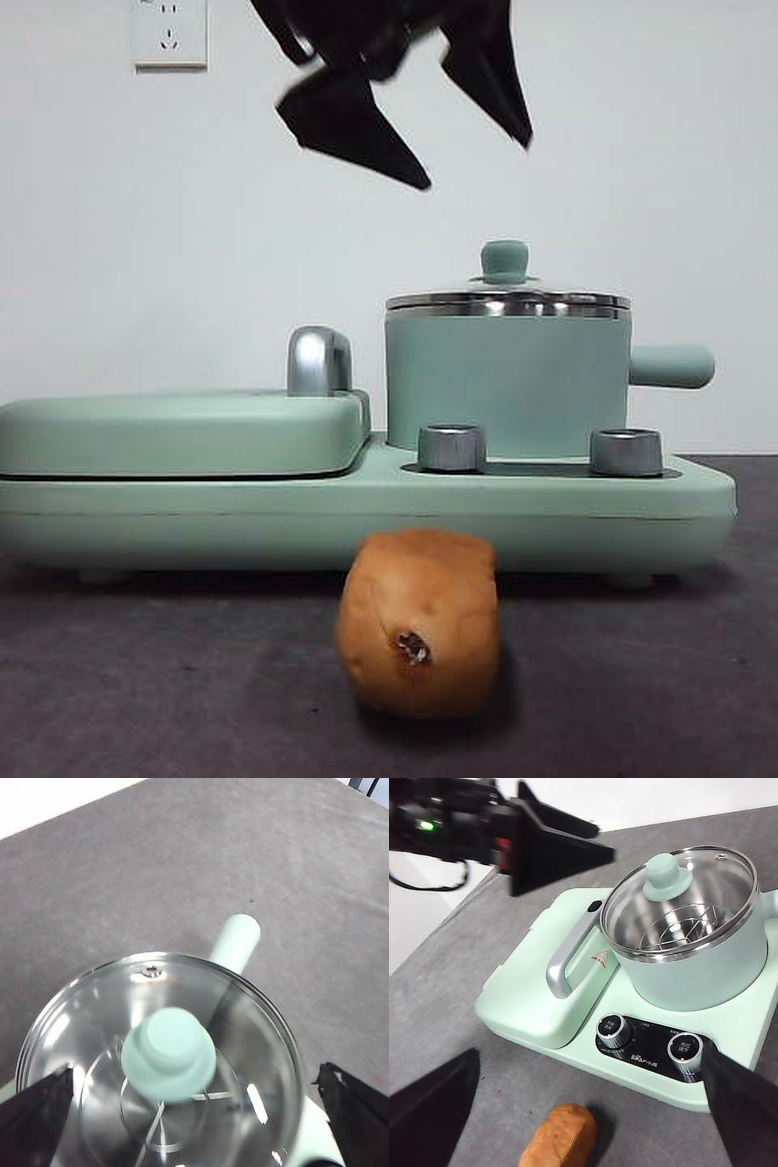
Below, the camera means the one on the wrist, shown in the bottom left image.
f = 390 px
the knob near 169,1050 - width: 5 cm
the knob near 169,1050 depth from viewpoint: 19 cm
